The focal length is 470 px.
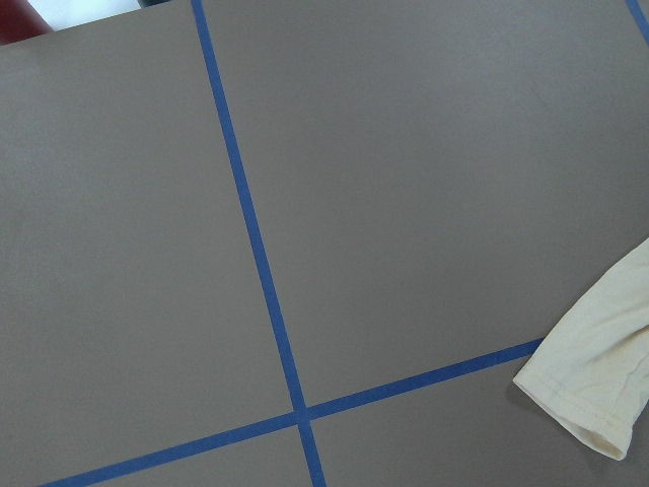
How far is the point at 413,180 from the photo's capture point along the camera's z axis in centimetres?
41.4

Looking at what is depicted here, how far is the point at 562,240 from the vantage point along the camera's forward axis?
15.77 inches

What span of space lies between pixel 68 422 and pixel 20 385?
52mm

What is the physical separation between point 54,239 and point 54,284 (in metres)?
0.04

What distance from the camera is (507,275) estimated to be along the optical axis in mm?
395

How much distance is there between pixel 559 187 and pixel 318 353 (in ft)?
0.83

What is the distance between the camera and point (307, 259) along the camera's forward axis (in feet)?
1.31

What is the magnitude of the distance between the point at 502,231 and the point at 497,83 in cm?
14.0

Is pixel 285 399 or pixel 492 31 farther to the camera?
pixel 492 31

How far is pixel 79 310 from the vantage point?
1.296ft

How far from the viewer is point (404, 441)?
1.209 feet

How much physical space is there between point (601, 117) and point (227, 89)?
34.1 cm

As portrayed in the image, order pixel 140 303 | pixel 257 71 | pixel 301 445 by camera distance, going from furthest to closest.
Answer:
pixel 257 71, pixel 140 303, pixel 301 445

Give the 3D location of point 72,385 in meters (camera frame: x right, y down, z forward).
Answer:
(-0.205, 0.113, 0.382)

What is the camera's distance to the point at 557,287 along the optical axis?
1.287 ft

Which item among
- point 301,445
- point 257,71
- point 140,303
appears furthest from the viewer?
point 257,71

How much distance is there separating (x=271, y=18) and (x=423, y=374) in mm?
354

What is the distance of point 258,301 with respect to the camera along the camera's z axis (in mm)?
394

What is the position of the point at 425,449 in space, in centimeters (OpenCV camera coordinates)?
(7.8, 15.9, 36.7)

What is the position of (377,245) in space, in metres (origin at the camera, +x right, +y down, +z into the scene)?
(0.045, -0.001, 0.403)

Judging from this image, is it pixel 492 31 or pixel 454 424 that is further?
pixel 492 31

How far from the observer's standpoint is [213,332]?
15.33 inches

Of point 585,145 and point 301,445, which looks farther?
point 585,145
